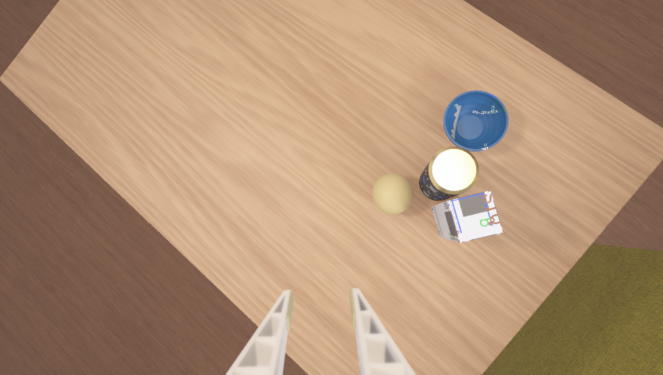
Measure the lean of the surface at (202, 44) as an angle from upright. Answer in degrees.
90 degrees.

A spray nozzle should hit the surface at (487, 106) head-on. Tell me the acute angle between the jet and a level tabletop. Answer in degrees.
33 degrees.

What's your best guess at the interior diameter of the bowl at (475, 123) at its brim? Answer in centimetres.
7.8 centimeters.

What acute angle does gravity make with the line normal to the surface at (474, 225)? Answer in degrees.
0 degrees.

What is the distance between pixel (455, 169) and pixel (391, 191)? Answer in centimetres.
10.4 centimeters.

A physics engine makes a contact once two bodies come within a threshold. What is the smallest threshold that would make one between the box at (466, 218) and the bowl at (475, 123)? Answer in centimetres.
6.2 centimeters.

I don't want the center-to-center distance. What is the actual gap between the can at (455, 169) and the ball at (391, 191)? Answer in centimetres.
1.2 centimeters.

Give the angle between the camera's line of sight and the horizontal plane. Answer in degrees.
80 degrees.

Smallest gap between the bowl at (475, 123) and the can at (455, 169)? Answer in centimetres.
2.3 centimeters.

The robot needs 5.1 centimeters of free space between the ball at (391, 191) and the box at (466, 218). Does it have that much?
No.

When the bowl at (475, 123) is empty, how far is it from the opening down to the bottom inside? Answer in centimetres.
3.5 centimeters.

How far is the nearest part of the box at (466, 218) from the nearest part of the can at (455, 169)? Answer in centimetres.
0.4 centimeters.

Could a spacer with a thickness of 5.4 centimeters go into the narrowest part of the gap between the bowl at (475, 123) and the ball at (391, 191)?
Yes.

